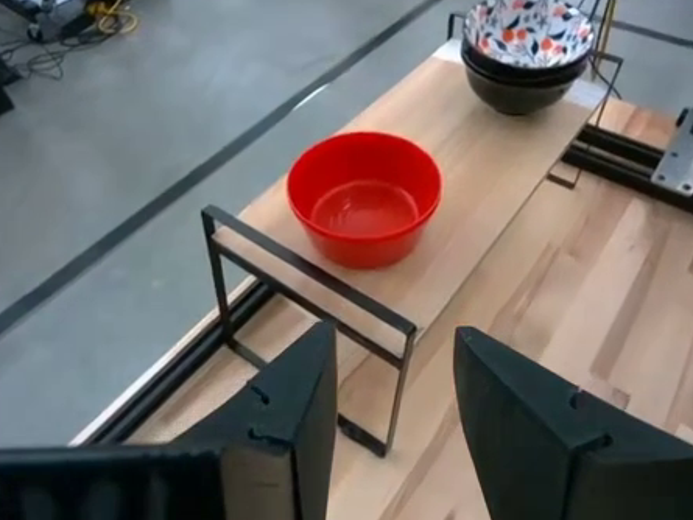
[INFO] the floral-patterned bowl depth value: 486 millimeters
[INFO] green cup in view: NO
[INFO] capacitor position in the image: Not in frame
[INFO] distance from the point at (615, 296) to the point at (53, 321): 1594 millimeters
